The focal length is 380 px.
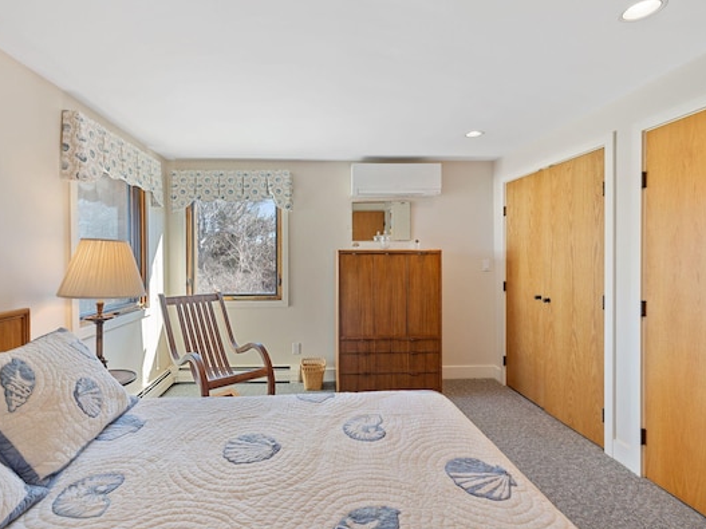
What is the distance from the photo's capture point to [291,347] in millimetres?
4021

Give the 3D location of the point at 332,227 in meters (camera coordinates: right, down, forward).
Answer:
(-0.22, -0.40, 4.05)

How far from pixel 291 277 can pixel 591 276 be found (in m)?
2.61

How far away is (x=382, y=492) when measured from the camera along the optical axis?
41.9 inches

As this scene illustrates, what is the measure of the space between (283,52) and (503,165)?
284cm

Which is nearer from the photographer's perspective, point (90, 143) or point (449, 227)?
point (90, 143)

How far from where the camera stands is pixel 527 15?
1686mm

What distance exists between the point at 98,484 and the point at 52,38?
190 cm

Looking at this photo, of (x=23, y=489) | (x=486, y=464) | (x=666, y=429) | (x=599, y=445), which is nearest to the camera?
(x=23, y=489)

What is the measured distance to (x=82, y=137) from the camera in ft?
7.32

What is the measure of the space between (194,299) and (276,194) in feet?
4.40

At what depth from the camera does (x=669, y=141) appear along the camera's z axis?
7.44ft

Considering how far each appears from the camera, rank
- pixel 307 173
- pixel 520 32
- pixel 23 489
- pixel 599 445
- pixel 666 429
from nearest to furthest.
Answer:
1. pixel 23 489
2. pixel 520 32
3. pixel 666 429
4. pixel 599 445
5. pixel 307 173

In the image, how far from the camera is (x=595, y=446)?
279cm

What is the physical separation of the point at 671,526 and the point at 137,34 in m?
3.45

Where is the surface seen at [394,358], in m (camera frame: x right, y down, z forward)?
(0.36, 0.85, 3.53)

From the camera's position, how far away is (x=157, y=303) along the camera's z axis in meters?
3.59

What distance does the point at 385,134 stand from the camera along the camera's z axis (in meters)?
3.20

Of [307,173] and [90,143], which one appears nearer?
[90,143]

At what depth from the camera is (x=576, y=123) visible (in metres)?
2.99

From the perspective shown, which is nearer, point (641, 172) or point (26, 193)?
point (26, 193)

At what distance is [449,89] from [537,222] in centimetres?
165

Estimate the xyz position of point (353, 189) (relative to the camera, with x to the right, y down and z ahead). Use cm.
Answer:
(-1, -76, 392)
